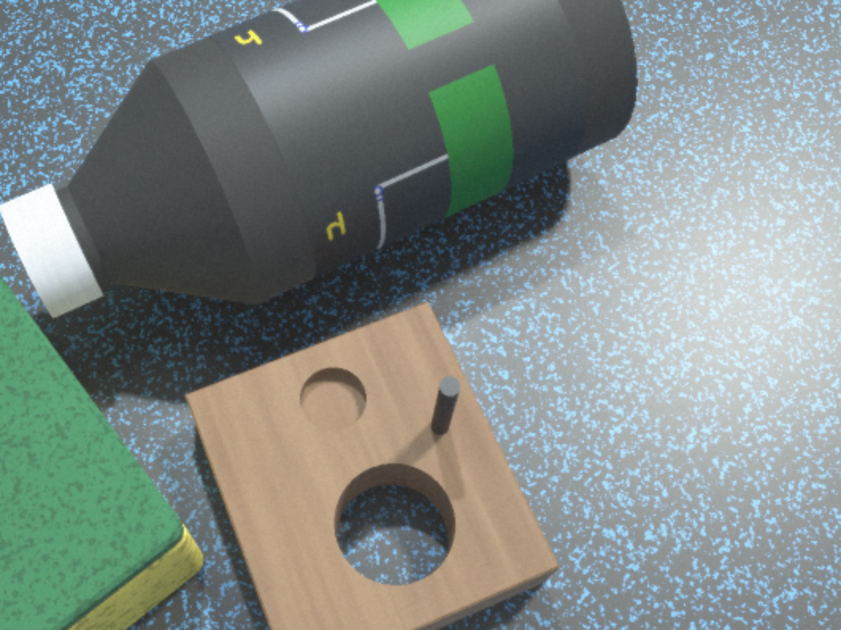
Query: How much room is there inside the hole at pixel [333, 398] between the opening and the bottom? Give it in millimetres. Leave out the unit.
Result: 4
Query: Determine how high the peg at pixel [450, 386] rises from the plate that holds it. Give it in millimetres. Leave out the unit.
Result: 28
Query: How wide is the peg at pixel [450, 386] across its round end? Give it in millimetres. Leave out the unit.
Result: 4
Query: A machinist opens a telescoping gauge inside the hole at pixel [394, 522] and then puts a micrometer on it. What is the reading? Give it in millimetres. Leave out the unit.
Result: 28
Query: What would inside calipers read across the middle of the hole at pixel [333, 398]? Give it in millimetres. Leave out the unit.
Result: 16
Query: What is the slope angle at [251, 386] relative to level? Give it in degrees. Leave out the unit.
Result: 0
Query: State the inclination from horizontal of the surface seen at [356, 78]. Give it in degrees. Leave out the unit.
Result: 16
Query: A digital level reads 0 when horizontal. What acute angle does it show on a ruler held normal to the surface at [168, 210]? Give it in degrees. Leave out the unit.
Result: 43
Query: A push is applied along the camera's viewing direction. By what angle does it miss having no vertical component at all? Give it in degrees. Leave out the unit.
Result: 66
